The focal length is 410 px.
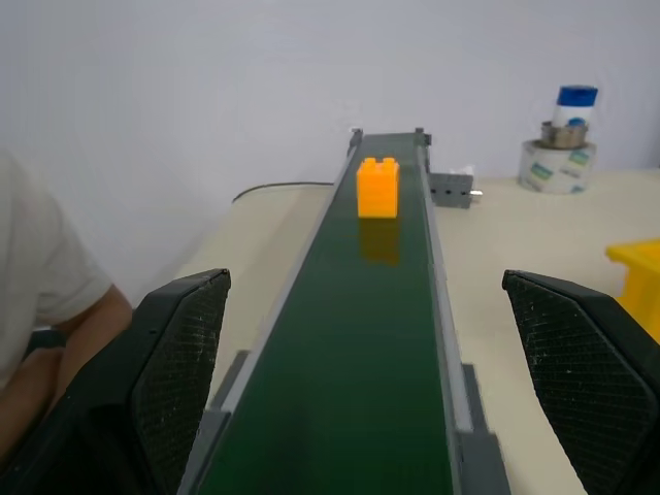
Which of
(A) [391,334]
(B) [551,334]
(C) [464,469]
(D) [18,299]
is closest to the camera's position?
(B) [551,334]

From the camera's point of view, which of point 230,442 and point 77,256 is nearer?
point 230,442

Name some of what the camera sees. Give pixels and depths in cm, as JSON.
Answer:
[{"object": "block", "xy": [377, 187], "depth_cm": 29.0}]

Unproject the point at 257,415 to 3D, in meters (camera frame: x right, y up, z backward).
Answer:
(-0.027, -0.060, -0.148)

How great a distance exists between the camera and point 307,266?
247mm

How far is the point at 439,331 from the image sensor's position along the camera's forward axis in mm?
186

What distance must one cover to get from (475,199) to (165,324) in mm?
550

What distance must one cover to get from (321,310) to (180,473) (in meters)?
0.137

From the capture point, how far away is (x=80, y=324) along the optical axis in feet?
1.934

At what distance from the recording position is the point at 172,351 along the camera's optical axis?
2.74 inches

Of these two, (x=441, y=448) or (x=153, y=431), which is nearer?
(x=153, y=431)

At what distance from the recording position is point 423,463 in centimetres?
12.7

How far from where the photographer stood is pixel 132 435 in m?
0.057

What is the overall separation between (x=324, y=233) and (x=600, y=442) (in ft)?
0.753

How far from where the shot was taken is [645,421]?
59 millimetres

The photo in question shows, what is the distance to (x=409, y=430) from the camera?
0.454 feet

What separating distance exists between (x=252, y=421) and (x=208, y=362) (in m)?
0.069

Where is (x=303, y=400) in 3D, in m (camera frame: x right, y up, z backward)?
(-0.010, -0.057, -0.153)
